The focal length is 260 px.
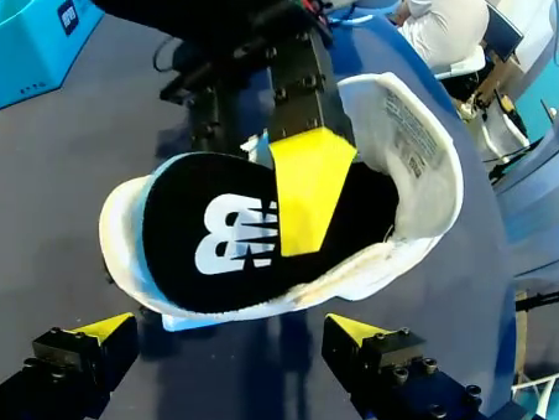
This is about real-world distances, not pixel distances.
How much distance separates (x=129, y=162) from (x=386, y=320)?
28.1 cm

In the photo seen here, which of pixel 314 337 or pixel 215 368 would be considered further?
pixel 314 337

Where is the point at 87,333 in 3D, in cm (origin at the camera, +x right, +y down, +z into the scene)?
(-6.0, 4.0, 6.0)

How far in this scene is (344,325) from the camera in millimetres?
90

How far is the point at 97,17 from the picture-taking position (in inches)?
11.67

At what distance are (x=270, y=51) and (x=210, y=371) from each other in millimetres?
206

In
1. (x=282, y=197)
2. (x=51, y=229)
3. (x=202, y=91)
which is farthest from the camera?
(x=51, y=229)

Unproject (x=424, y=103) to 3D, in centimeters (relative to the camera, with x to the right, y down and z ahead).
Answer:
(24.2, -16.9, 35.2)

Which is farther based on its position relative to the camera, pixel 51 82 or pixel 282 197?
pixel 51 82

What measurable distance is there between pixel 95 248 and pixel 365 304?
0.24 metres

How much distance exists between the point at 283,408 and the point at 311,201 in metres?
0.18

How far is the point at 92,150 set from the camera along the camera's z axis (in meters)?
0.21

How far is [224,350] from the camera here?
17.5cm

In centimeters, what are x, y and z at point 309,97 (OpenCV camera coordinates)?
(1.1, -3.7, 8.2)

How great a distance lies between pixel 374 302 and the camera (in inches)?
8.42

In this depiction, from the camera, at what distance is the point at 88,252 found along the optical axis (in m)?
0.18

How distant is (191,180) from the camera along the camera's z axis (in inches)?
2.79

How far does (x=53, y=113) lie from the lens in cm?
22.0

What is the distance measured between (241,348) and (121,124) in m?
0.25

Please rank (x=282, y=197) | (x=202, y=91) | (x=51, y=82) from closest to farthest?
(x=282, y=197), (x=202, y=91), (x=51, y=82)

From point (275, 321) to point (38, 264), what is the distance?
22.0 centimetres

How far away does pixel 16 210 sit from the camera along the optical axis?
16.9cm
